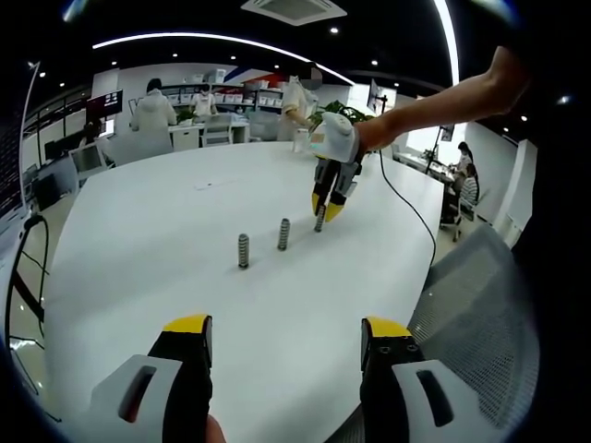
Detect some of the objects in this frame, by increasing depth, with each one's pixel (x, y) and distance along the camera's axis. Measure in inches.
- white desk: [227, 233], 14.1 in
- green potted plant: [353, 114], 29.9 in
- white desk: [441, 173], 89.7 in
- white desk: [186, 137], 94.1 in
- gray mesh chair: [218, 130], 105.7 in
- green potted plant: [185, 116], 106.2 in
- green potted plant: [428, 155], 117.3 in

